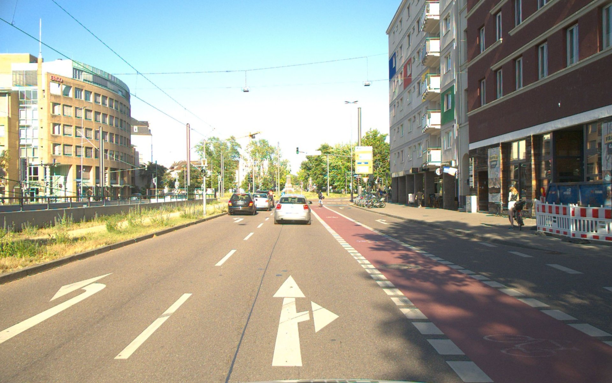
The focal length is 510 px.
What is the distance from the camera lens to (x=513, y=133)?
2748 centimetres

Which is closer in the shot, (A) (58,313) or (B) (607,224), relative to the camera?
(A) (58,313)

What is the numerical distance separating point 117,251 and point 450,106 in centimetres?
3187

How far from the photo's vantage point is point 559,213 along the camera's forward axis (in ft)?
54.1

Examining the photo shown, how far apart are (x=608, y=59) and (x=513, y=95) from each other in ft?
26.9

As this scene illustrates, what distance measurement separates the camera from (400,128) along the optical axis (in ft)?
193

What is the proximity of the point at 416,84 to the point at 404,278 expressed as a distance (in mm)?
43447

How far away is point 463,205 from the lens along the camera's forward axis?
36506 mm

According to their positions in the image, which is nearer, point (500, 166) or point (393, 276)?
point (393, 276)

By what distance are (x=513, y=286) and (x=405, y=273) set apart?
211 centimetres

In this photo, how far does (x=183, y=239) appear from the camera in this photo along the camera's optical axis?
642 inches

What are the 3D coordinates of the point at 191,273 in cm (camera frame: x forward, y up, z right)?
(943, -149, -220)

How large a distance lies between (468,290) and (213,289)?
401 centimetres

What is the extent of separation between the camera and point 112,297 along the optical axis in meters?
7.30

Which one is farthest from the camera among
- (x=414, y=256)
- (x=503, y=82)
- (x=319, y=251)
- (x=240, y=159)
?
(x=240, y=159)

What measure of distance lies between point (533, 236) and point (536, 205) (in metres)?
1.02

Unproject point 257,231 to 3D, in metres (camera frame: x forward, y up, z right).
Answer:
(20.14, -1.62, -2.10)

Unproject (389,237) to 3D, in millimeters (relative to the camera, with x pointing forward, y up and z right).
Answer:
(18369, -1682, 2806)

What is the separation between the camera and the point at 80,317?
6.14 meters

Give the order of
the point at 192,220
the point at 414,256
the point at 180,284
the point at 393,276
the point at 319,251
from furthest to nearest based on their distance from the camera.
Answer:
the point at 192,220 → the point at 319,251 → the point at 414,256 → the point at 393,276 → the point at 180,284

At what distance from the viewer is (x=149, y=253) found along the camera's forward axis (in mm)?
12469

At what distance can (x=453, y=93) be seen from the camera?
3788cm

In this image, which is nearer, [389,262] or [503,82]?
[389,262]
